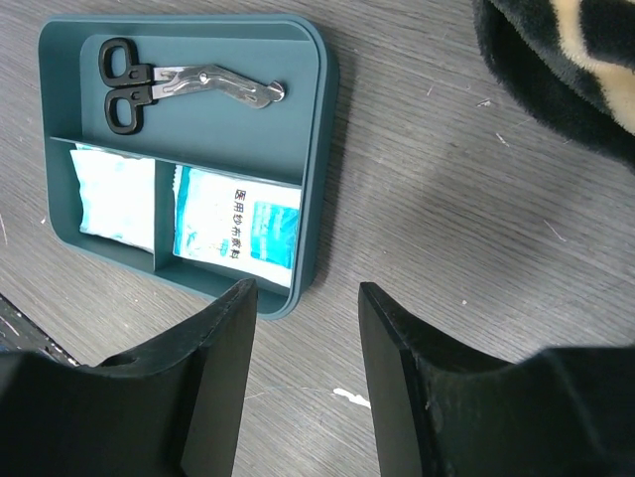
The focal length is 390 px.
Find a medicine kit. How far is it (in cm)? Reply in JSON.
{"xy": [189, 123], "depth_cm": 25.0}
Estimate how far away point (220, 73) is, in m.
0.230
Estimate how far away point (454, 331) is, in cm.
20.3
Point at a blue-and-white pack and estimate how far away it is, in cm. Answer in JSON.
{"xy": [236, 223], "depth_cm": 23.6}
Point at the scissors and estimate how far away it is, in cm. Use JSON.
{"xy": [135, 88], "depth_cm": 25.6}
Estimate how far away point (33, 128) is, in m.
0.322
